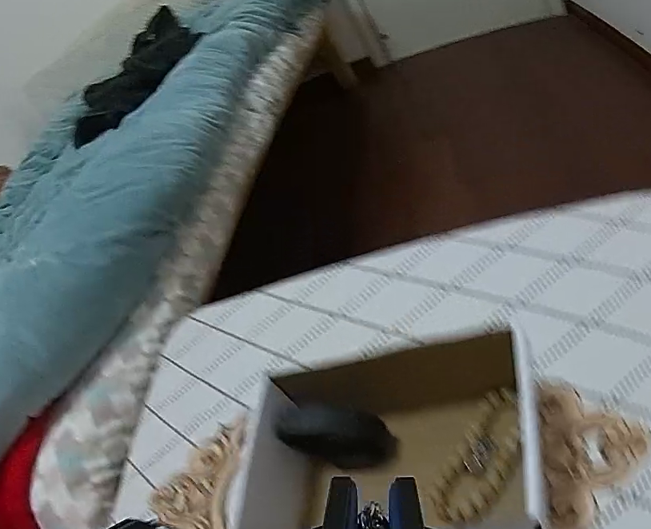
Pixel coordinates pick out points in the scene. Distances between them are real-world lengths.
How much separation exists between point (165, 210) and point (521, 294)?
0.50 m

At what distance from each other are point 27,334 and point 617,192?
116.6cm

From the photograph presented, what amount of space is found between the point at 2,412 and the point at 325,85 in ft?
6.85

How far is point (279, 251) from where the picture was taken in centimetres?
143.8

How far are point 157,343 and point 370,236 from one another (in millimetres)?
783

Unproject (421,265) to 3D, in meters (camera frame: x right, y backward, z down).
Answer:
(0.087, -0.447, 0.000)

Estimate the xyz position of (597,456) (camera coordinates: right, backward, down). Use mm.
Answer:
(167, -252, 112)

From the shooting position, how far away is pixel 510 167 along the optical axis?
1235 millimetres

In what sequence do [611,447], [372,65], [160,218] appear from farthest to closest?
[372,65] > [160,218] > [611,447]

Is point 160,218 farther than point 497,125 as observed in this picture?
No

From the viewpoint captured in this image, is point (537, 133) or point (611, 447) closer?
point (611, 447)

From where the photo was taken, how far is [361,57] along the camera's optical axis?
218.1 centimetres

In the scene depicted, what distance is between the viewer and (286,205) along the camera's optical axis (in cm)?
161.2

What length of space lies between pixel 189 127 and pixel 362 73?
1.62 metres

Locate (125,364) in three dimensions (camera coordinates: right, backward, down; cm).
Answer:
(-24.8, -56.7, 11.4)

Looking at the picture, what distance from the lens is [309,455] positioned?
1.136 ft

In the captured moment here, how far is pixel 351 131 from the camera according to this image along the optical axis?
5.906 ft

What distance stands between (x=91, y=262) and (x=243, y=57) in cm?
80.4

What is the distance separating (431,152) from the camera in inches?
57.07

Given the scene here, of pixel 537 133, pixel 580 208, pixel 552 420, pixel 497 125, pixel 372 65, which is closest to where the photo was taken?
pixel 552 420

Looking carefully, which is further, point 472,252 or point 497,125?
point 497,125

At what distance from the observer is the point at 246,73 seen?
1172 mm

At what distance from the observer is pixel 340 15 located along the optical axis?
6.680 ft
